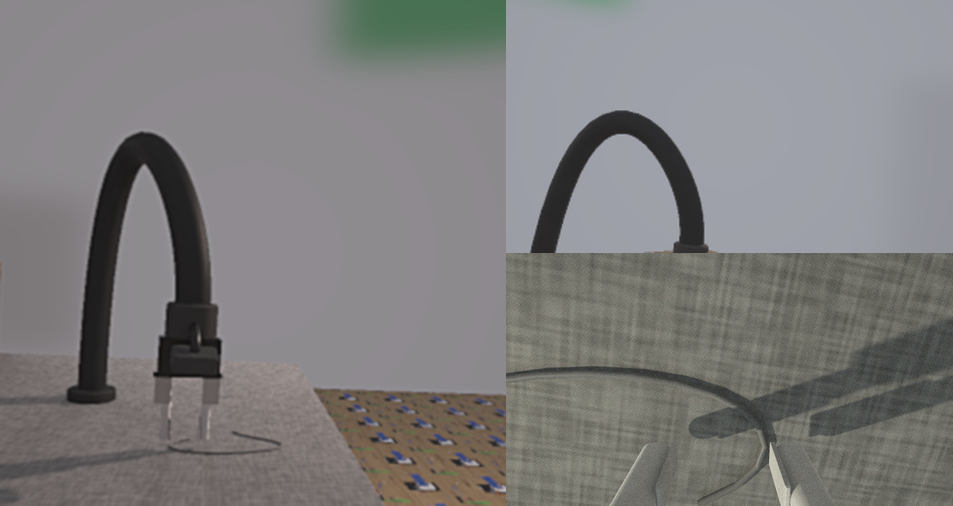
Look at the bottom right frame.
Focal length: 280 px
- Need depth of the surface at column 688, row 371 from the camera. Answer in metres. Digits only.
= 0.124
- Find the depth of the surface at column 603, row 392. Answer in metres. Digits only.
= 0.125
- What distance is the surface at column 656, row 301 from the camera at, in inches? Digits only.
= 4.6
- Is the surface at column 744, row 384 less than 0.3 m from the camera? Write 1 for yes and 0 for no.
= 1
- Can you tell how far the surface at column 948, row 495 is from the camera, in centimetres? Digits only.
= 14.6
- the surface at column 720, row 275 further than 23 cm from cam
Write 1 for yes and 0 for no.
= 0
